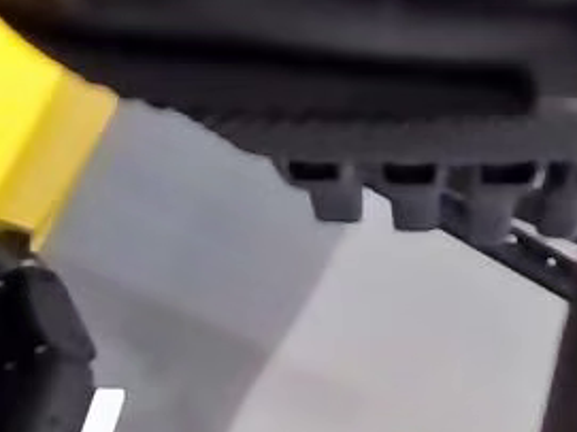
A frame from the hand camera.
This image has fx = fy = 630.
Q1. Need depth of pixel x=495, y=226 from the camera.
A1. 9.8 cm

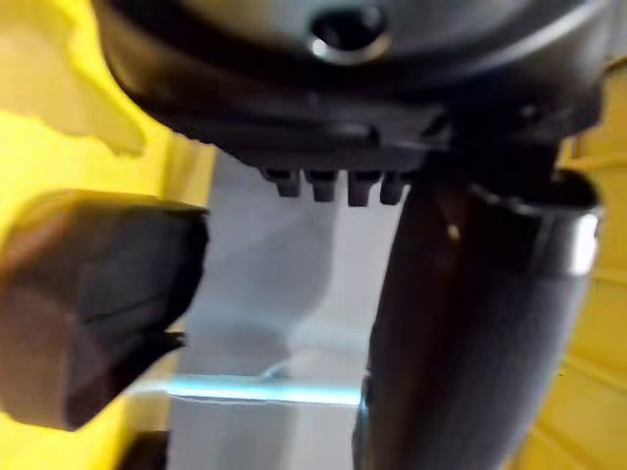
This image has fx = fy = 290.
Q2. Need depth of pixel x=362, y=200 from the camera.
A2. 11.6 cm

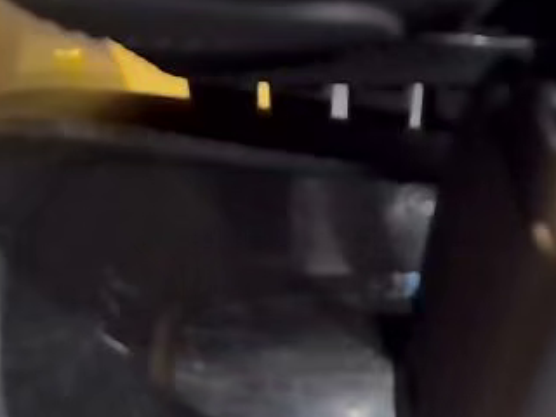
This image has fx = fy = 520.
Q3. Need depth of pixel x=310, y=164 from the camera.
A3. 10.0 cm

